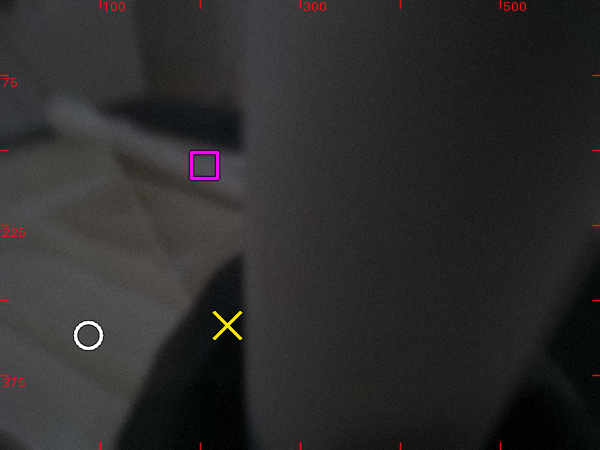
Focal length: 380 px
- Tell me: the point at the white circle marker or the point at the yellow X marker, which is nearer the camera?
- The point at the yellow X marker.
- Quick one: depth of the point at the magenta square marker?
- 366mm.
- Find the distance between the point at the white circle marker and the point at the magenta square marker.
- 193mm.
